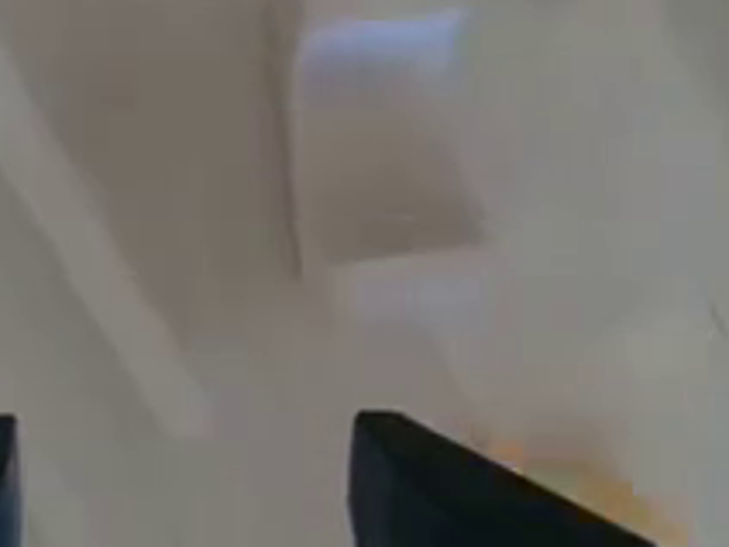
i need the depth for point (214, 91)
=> 22.1 cm.
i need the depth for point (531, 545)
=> 8.2 cm.
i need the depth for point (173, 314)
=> 22.7 cm.
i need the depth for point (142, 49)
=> 21.6 cm.
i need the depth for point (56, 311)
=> 22.1 cm.
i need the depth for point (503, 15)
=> 23.1 cm.
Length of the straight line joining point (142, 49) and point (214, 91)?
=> 1.7 cm.
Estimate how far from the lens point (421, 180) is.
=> 23.2 cm.
